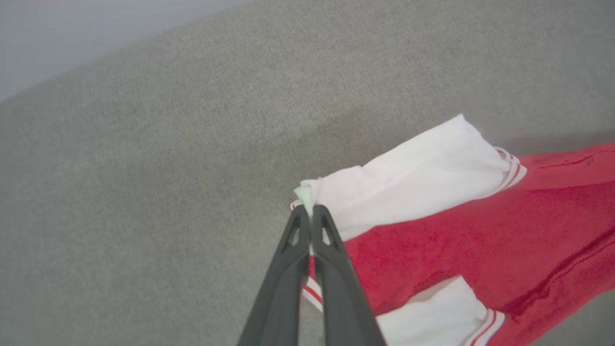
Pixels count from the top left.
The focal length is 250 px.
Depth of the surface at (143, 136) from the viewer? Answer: about 25 cm
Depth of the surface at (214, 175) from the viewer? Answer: about 24 cm
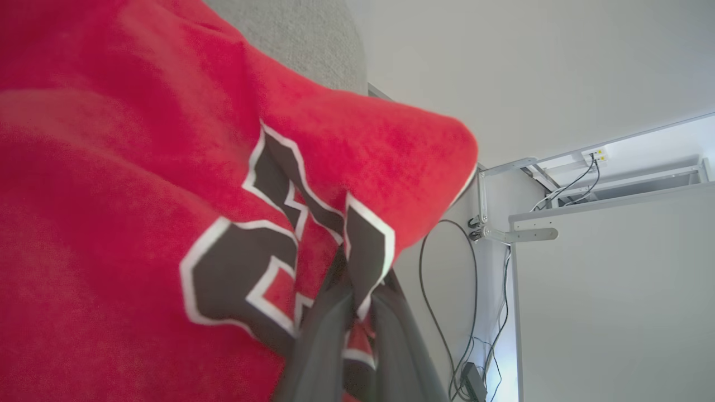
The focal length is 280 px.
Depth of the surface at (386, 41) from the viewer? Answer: about 58 cm
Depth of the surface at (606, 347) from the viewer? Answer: about 64 cm
